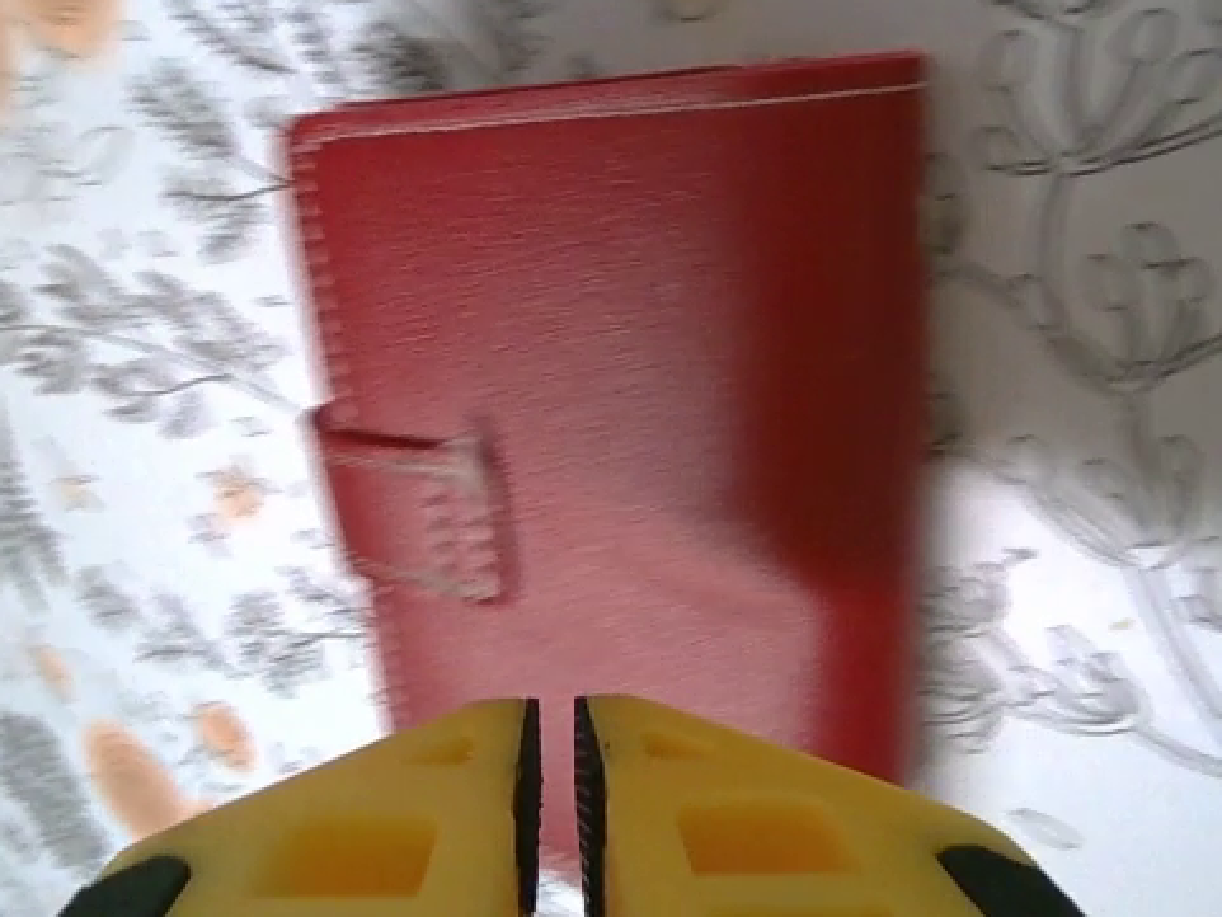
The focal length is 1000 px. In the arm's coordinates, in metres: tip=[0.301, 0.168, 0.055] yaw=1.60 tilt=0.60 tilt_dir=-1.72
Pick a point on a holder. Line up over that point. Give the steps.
Holder: pixel (618, 415)
Where the gripper would land: (682, 608)
Offset right in the picture ≈ -0.007 m
Offset up in the picture ≈ 0.022 m
Picture right, in the arm's axes = (cos(yaw), sin(yaw)) = (cos(1.60), sin(1.60)) = (-0.029, 1.000)
Picture up, in the arm's axes = (-sin(yaw), cos(yaw)) = (-1.000, -0.029)
Move = offset right * picture right + offset up * picture up = -0.007 * (-0.029, 1.000) + 0.022 * (-1.000, -0.029) = (-0.022, -0.008) m
Goal = tip + move = (0.301, 0.168) + (-0.022, -0.008) = (0.279, 0.160) m
Distance to move = sqrt((-0.022)^2 + (-0.008)^2) = 0.023 m
Lined up before the move (within 0.02 m)? 0.023 >= 0.02, so no
